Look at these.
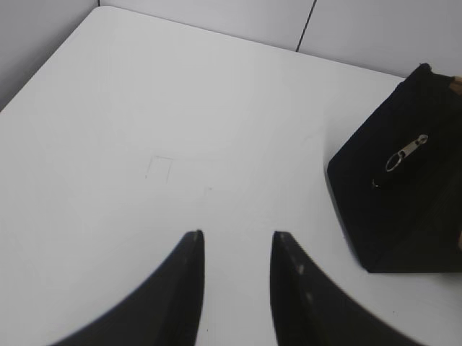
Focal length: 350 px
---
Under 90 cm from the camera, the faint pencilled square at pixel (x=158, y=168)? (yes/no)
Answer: yes
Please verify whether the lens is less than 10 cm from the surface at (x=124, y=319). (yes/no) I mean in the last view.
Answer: yes
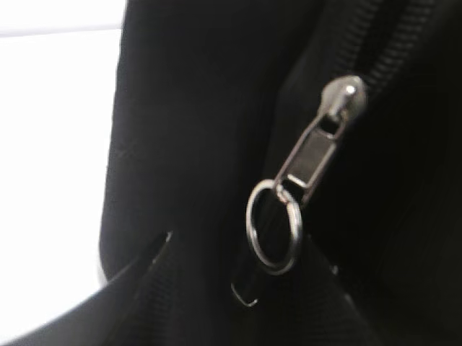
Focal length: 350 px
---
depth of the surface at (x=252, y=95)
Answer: roughly 10.5 cm
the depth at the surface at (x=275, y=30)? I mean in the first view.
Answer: roughly 63.7 cm
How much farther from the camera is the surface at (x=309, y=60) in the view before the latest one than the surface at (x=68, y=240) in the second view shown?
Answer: 44.6 cm
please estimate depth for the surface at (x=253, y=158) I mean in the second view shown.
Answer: roughly 10.8 cm
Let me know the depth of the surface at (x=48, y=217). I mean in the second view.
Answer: roughly 20.6 cm
